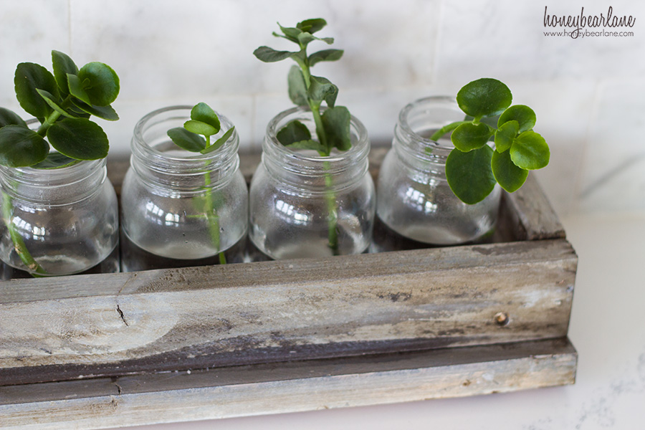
- gripper opening for the clear glass jar at (181, 198) (inches): 3.1
- depth at the jar neck at (178, 159) (inches): 23.8
- the jar neck at (178, 159) width across (inches): 2.6
- the clear glass jar at (181, 198) range from camera (inches): 24.5
